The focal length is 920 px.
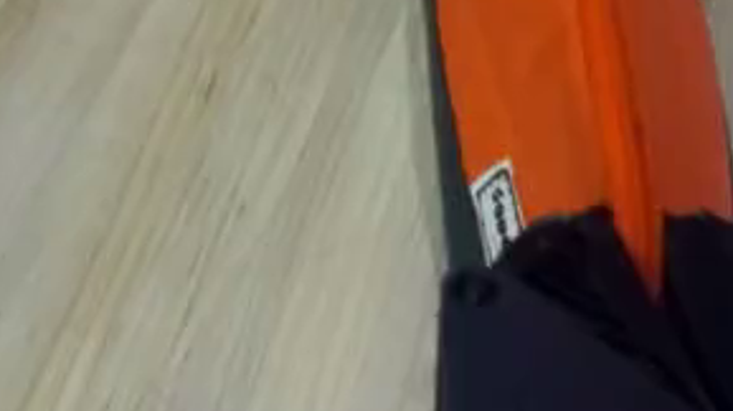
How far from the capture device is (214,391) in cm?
28.2

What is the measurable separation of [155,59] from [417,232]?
0.12 m

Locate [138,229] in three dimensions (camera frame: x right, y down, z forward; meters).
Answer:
(-0.074, 0.008, 0.308)

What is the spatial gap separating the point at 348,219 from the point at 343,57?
0.06 meters

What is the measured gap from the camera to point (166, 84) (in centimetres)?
33.1

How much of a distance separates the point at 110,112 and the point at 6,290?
0.07 metres

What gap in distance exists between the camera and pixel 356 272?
0.962ft

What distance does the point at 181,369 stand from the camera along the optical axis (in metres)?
0.29

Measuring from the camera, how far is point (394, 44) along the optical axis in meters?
0.33

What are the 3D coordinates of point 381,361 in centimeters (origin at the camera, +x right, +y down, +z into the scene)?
(0.5, 4.7, 28.1)

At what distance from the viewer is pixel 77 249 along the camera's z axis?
0.31m

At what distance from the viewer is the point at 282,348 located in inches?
11.24

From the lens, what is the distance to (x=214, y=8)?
34.3 cm

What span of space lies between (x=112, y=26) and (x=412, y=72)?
0.371ft

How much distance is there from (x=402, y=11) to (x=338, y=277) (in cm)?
10.4

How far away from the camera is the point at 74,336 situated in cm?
29.5

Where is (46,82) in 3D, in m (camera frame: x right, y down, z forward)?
(-0.114, -0.044, 0.336)

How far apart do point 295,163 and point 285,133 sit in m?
0.01
